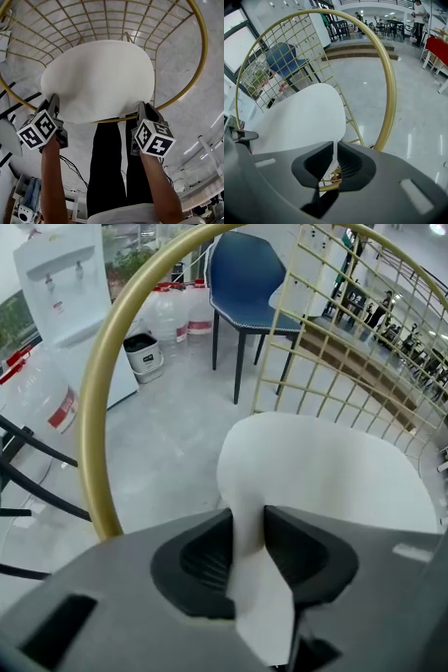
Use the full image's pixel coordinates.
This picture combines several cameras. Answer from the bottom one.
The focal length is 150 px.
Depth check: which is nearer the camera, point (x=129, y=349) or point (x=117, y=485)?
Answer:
Point (x=117, y=485)
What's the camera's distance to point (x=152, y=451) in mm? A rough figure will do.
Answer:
646 millimeters
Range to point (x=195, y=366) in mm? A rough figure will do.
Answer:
924 millimeters
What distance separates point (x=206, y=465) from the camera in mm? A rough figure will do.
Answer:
638 millimeters
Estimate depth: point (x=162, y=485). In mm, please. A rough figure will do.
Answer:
587 millimeters
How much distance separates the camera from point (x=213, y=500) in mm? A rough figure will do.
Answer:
577 millimeters
